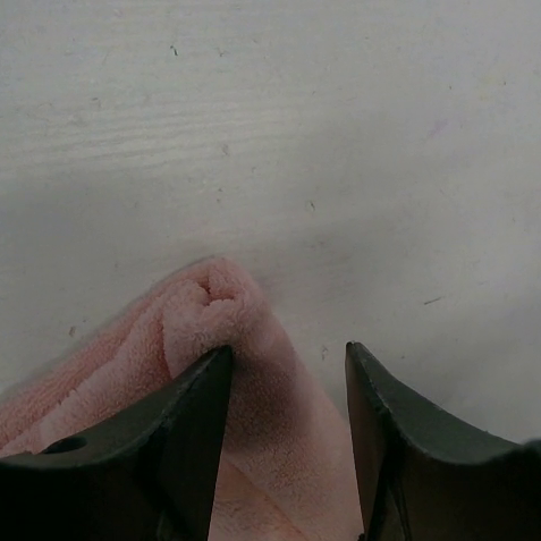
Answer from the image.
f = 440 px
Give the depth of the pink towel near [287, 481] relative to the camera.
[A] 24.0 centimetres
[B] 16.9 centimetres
[B]

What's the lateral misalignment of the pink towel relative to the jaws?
0.2 centimetres left

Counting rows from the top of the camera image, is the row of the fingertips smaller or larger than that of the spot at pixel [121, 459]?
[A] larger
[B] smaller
[B]

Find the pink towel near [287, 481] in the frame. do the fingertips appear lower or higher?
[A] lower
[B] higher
[B]

